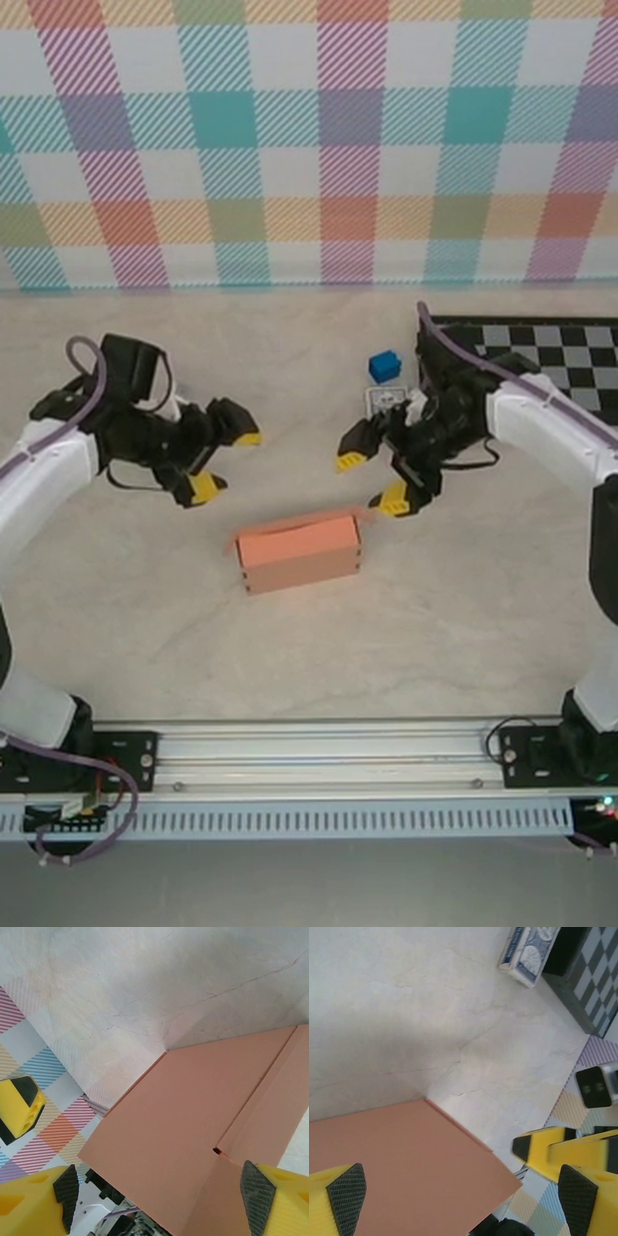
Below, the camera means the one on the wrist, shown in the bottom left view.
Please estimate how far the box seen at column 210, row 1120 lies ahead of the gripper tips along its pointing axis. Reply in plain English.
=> The box seen at column 210, row 1120 lies ahead of the gripper tips, along the gripper axis, by 4.8 centimeters.
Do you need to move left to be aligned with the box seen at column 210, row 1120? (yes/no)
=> no
